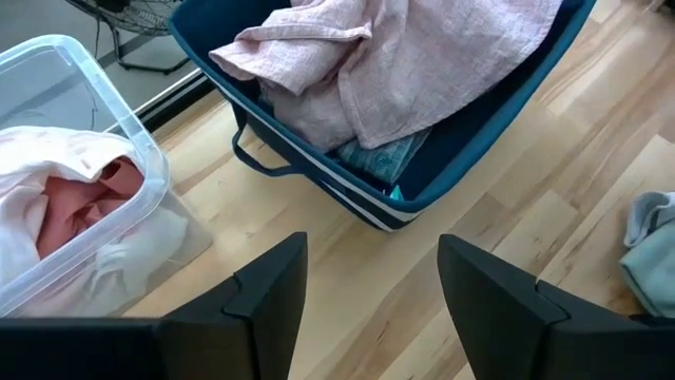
### From the fingertips, how far forward (along the gripper axis) is the light pink cloth at (369, 67) in cm? Answer in a sentence.
The fingertips would draw level with the light pink cloth at (369, 67) after a forward move of 21.0 cm.

